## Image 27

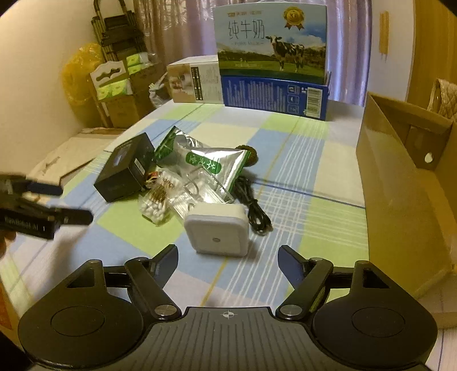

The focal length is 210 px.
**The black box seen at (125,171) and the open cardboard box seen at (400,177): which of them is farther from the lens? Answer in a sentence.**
The black box is further away.

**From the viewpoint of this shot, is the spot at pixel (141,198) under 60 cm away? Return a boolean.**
true

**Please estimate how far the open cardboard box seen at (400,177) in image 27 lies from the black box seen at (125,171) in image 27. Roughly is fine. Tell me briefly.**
About 35 cm apart.

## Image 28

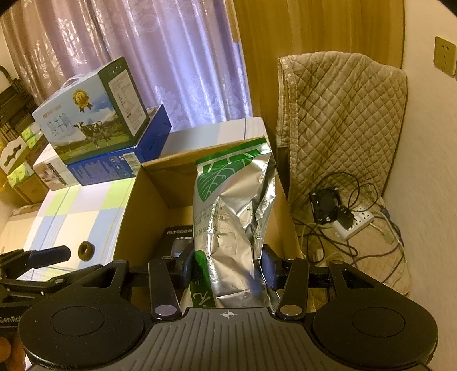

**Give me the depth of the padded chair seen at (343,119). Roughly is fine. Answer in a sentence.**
I'd estimate 52 cm.

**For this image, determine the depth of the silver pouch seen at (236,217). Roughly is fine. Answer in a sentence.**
The depth is 13 cm.

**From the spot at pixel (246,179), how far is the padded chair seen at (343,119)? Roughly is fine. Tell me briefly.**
About 53 cm.

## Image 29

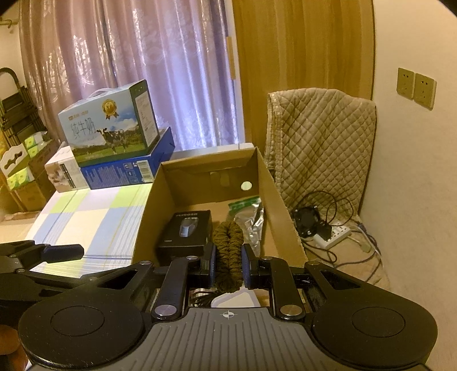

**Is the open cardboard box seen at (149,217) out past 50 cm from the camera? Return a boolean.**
false

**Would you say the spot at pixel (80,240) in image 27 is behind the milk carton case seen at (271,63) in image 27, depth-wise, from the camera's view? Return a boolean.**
false

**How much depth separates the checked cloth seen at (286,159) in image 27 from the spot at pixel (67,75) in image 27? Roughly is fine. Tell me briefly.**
Around 65 cm deeper.

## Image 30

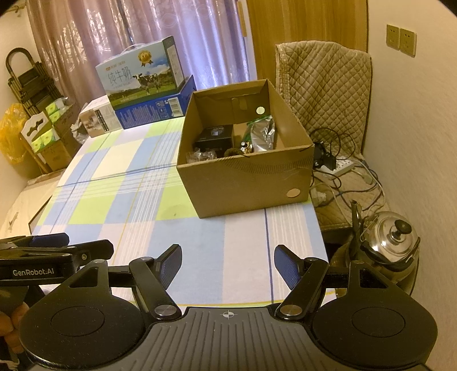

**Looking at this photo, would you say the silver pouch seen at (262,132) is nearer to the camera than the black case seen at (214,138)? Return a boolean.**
false

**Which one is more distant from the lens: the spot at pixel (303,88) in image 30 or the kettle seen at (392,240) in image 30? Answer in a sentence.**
The spot at pixel (303,88) in image 30 lies farther out.

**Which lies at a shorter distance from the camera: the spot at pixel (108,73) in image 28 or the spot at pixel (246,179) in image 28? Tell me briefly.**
Looks like the spot at pixel (246,179) in image 28.

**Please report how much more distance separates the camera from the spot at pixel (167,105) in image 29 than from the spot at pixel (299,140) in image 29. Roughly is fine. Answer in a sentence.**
The spot at pixel (167,105) in image 29 is farther by 77 cm.

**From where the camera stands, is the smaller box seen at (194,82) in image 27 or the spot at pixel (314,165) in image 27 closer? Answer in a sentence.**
The spot at pixel (314,165) in image 27 is closer.

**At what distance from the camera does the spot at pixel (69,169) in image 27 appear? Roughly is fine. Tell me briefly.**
98 cm, roughly.

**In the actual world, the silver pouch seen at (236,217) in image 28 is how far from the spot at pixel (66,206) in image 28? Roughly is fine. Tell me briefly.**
64 cm

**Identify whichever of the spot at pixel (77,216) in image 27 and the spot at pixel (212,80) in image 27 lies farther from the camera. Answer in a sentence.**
The spot at pixel (212,80) in image 27 is the more distant one.

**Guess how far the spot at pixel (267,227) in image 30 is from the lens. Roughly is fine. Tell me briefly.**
Maybe 37 cm.

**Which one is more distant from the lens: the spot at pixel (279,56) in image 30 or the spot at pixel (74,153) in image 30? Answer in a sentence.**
The farther one is the spot at pixel (74,153) in image 30.

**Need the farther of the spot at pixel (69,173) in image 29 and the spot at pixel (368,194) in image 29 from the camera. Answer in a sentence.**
The spot at pixel (368,194) in image 29 lies farther out.

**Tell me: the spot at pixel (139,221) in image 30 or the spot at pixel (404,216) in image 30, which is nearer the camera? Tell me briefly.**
Closer: the spot at pixel (139,221) in image 30

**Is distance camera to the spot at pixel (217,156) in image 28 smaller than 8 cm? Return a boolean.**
false

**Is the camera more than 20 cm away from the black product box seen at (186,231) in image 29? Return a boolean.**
true

